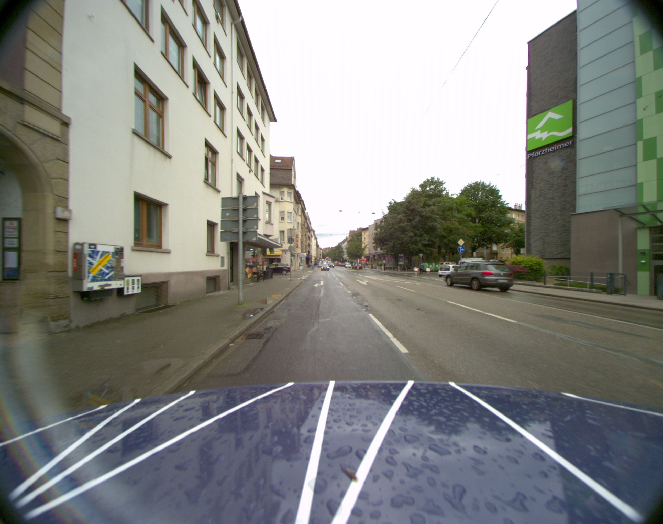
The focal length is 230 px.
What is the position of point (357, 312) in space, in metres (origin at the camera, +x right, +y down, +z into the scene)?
(0.89, 1.68, 8.27)

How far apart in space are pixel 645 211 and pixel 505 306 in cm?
1095

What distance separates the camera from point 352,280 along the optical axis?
74.3 ft

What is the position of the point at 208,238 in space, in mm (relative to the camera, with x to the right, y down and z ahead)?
(-6246, -1308, 11713)

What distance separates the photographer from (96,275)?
515 centimetres

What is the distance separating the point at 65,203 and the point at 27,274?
154 cm

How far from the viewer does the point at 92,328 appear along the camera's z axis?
533 cm

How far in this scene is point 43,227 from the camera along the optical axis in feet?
14.8

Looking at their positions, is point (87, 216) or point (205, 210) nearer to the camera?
point (87, 216)

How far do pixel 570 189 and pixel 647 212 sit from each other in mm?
5199

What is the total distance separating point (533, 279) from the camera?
18.3 metres

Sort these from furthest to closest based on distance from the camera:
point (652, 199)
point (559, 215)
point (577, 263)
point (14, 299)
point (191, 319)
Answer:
1. point (559, 215)
2. point (577, 263)
3. point (652, 199)
4. point (191, 319)
5. point (14, 299)

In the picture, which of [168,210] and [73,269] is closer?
[73,269]

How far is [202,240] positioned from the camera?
10.2 meters

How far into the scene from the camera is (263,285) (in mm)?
16156

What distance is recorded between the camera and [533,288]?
49.6 feet

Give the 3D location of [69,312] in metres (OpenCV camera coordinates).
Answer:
(-5.50, 1.00, 4.86)

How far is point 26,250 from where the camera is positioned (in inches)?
175

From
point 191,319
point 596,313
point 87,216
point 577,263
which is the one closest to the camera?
point 87,216

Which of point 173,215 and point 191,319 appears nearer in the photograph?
point 191,319

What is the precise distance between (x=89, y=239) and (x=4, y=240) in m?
1.12

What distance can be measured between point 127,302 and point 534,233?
1081 inches

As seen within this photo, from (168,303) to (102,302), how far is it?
2.69m
